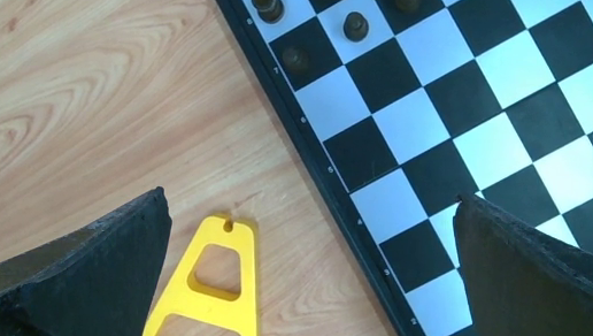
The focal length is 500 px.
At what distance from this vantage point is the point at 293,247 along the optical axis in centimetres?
33.9

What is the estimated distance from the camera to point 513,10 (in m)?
0.290

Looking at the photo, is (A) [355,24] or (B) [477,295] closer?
(B) [477,295]

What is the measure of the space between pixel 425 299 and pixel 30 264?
26.1cm

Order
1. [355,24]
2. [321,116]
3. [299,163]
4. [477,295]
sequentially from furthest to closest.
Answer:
1. [299,163]
2. [321,116]
3. [355,24]
4. [477,295]

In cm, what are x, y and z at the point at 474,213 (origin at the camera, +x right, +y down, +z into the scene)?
(4.7, 1.2, 13.0)

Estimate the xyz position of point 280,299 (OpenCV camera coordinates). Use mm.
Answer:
(-10, 89, 342)

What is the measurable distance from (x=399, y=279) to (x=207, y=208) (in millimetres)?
136

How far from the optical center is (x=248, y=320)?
33.0 centimetres

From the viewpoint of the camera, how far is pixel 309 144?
1.023 ft

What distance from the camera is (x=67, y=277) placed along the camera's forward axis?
0.090 metres

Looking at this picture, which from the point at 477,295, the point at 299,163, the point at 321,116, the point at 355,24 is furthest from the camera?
the point at 299,163

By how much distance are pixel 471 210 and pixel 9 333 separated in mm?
106

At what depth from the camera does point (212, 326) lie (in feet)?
1.146

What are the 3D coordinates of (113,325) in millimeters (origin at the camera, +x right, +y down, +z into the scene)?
(-40, 34, 111)

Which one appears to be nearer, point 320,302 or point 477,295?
point 477,295

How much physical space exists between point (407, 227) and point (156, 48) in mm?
205

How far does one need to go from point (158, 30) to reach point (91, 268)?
10.69 inches

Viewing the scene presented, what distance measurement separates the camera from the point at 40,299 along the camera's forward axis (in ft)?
0.267

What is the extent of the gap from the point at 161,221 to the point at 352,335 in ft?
0.755

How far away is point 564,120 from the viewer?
0.291 metres

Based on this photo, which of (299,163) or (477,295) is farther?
(299,163)

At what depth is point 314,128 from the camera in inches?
12.23
